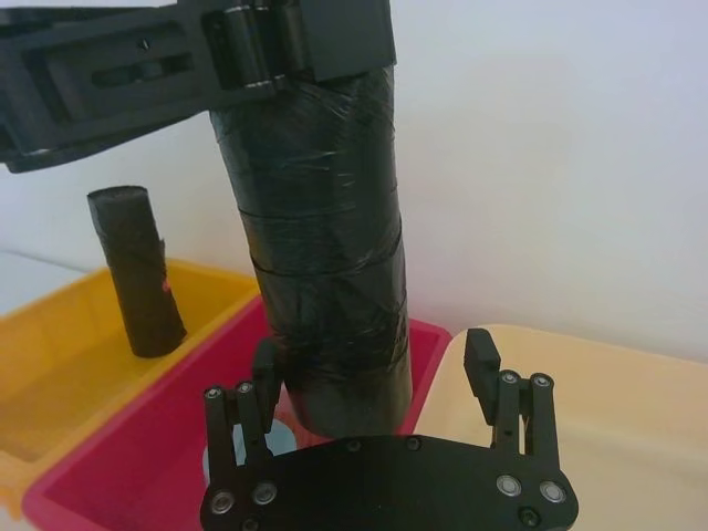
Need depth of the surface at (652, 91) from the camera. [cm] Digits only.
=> 27.6
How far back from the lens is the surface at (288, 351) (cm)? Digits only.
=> 15.7
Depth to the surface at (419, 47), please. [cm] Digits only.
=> 32.1
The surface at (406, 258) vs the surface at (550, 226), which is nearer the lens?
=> surface at (550, 226)
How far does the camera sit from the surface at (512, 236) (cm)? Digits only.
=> 35.9
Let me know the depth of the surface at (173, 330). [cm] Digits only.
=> 42.1
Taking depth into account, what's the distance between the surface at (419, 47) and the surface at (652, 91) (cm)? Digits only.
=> 15.8
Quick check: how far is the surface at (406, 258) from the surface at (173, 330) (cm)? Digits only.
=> 23.6
